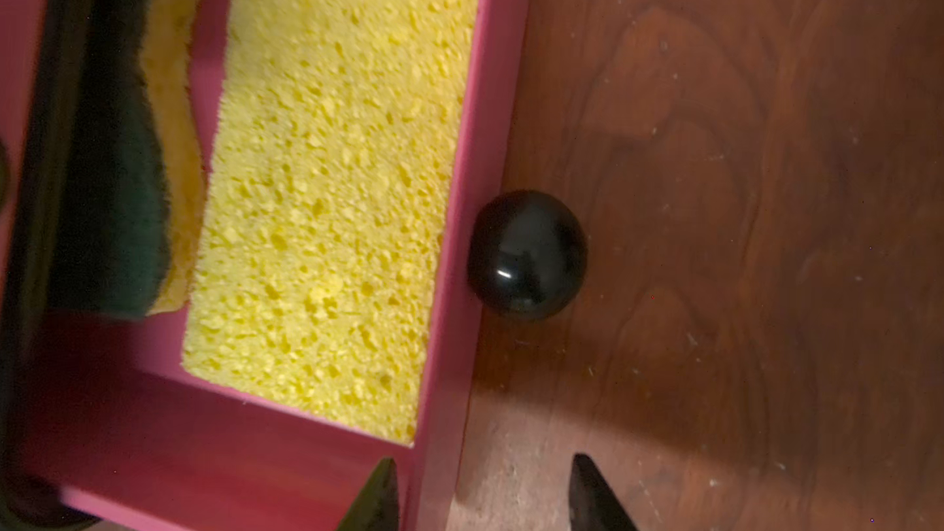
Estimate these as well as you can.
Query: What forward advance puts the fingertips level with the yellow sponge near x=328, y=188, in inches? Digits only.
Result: 2.1
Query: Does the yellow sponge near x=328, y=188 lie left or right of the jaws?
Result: left
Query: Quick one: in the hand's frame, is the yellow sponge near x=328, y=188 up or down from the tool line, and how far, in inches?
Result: 1.7 up
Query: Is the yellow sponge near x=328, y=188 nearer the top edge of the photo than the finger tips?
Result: yes
